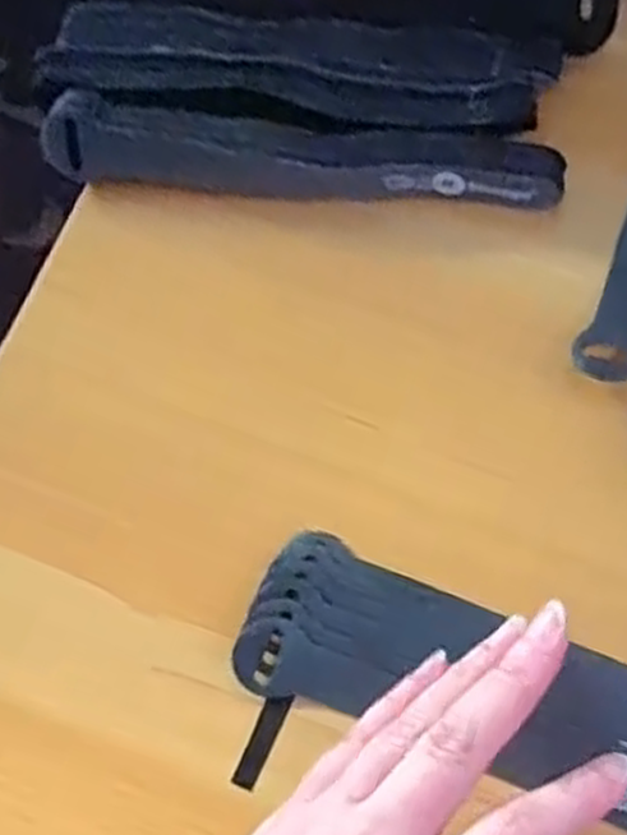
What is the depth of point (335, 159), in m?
0.364
